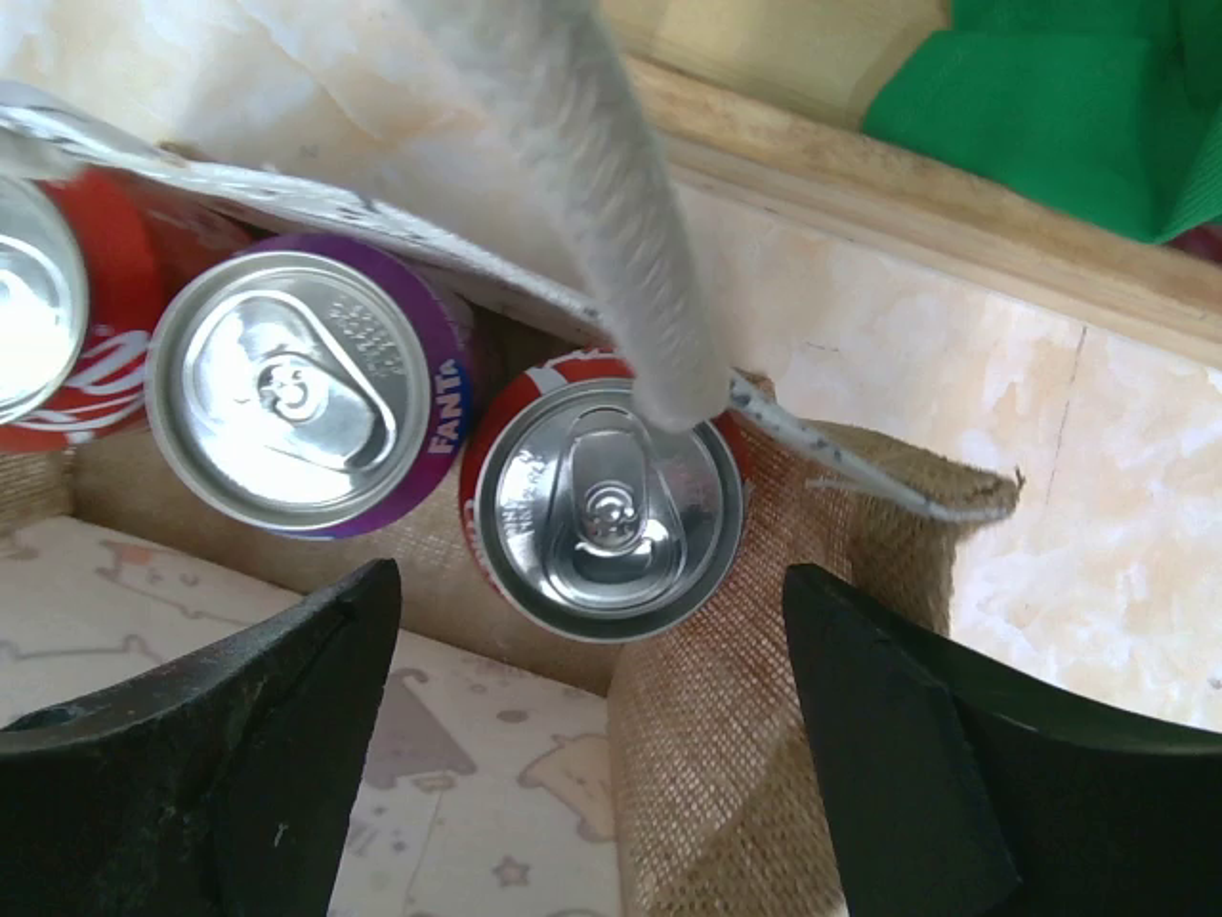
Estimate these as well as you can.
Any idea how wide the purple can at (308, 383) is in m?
Looks like 0.062 meters.
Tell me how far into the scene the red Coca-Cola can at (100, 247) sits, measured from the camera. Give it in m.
Somewhere near 0.142 meters.
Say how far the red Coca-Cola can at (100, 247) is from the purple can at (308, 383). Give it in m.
Around 0.047 meters.
